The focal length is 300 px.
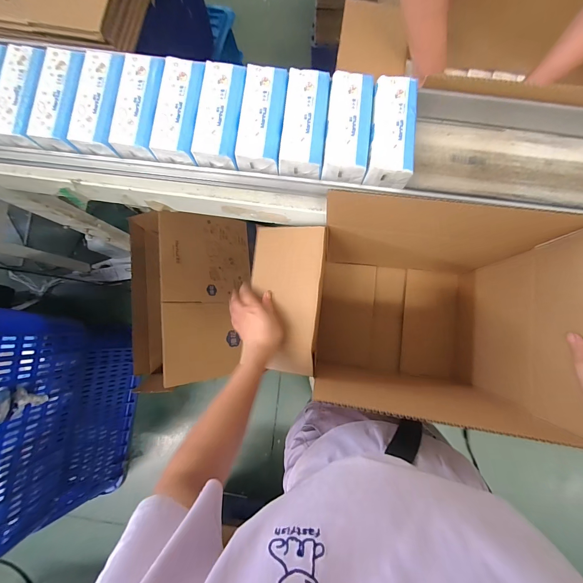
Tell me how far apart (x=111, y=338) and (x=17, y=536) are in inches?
35.77

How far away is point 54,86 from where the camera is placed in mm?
431

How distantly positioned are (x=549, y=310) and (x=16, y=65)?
2.772 ft

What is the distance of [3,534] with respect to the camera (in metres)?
0.758

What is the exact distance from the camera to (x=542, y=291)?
18.03 inches

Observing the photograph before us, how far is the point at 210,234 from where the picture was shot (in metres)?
1.095

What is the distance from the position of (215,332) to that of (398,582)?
95.7 centimetres

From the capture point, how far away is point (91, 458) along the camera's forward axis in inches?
44.57

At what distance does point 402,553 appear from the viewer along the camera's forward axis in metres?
0.184

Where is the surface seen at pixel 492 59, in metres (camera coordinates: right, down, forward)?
(0.460, -0.532, 0.693)

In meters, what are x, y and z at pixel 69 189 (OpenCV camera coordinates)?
(-0.395, -0.181, 0.538)

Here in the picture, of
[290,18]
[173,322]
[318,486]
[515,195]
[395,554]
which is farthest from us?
[290,18]

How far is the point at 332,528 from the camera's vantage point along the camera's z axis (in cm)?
19.1

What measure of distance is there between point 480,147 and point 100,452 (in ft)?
5.001

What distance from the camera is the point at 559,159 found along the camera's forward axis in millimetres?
490

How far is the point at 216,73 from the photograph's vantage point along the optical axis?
0.427m

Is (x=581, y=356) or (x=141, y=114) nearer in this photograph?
(x=581, y=356)

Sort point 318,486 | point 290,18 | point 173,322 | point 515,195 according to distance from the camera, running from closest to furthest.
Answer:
point 318,486
point 515,195
point 173,322
point 290,18

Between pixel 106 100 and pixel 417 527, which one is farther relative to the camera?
pixel 106 100

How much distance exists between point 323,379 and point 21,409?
766 mm

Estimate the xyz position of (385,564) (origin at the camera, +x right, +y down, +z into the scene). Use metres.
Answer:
(0.055, 0.160, 0.177)

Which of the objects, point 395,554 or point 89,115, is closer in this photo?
point 395,554

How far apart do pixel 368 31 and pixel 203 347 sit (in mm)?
940
